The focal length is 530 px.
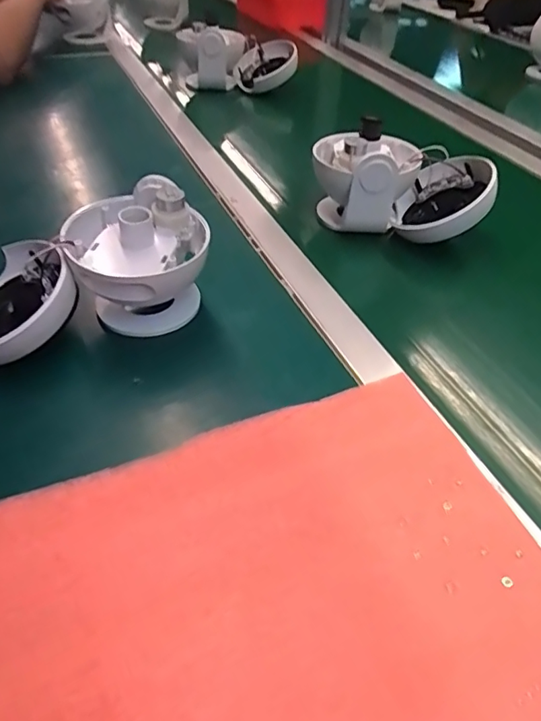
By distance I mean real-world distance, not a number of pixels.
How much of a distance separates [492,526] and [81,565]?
244 mm

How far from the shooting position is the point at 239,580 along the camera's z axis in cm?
29.9

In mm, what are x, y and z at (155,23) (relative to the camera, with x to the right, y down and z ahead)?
(-262, -771, 1206)

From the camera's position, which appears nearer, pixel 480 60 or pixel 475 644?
pixel 475 644

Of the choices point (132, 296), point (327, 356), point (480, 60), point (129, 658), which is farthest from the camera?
point (480, 60)

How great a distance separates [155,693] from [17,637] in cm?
8.0

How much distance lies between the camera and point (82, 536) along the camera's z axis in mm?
311

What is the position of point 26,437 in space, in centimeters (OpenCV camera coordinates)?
(-18.7, 5.9, 40.5)

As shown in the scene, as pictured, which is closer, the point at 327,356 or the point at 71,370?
the point at 71,370

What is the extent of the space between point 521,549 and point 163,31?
1.33 m

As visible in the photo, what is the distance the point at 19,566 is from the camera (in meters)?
0.30

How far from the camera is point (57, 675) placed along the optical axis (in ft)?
0.85

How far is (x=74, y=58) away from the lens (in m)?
1.01

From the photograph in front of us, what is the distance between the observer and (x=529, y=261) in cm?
59.3

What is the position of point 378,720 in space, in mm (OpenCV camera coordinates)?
(52, 173, 253)

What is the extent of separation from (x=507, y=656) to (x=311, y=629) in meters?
0.10

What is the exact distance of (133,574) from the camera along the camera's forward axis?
29.7 centimetres

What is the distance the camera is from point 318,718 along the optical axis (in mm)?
252

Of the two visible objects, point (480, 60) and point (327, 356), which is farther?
point (480, 60)

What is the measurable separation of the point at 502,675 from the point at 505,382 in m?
0.42

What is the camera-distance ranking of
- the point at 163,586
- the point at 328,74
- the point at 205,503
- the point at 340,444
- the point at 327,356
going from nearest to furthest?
the point at 163,586
the point at 205,503
the point at 340,444
the point at 327,356
the point at 328,74

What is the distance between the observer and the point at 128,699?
0.827 feet

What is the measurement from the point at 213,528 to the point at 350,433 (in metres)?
0.12
